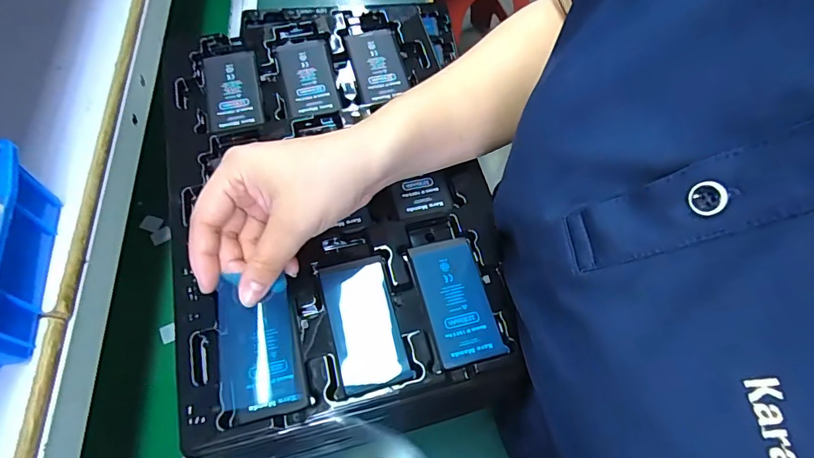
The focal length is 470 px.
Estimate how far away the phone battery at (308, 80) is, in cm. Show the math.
Endpoints: (297, 42), (313, 116)
True span ≈ 6.4 cm
Apparent span = √((313 - 297)² + (116 - 42)²) = 76 px
Distance from the camera = focal length · true span / apparent span = 470 · 6.4 / 76 = 39.6 cm
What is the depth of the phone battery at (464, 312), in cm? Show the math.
Endpoints: (439, 241), (476, 362)
True span ≈ 8.4 cm
Apparent span = √((476 - 439)² + (362 - 241)²) = 127 px
Distance from the camera = focal length · true span / apparent span = 470 · 8.4 / 127 = 31.1 cm
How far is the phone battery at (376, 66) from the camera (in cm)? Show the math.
Endpoints: (367, 32), (386, 101)
True span ≈ 6.3 cm
Apparent span = √((386 - 367)² + (101 - 32)²) = 72 px
Distance from the camera = focal length · true span / apparent span = 470 · 6.3 / 72 = 41.1 cm
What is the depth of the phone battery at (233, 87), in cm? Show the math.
Endpoints: (225, 54), (238, 128)
True span ≈ 6.2 cm
Apparent span = √((238 - 225)² + (128 - 54)²) = 75 px
Distance from the camera = focal length · true span / apparent span = 470 · 6.2 / 75 = 38.9 cm
